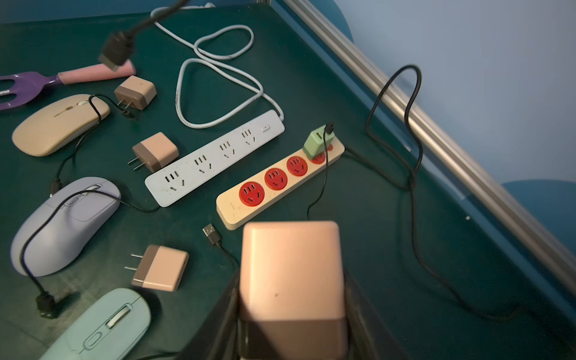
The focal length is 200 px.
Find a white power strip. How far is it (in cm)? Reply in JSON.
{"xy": [175, 180], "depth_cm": 28.1}
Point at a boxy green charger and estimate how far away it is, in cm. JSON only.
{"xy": [313, 148], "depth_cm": 34.3}
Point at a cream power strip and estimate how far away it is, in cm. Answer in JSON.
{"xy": [244, 200], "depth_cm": 29.6}
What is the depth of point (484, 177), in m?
0.393
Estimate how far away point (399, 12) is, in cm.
41.0
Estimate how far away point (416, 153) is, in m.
0.470
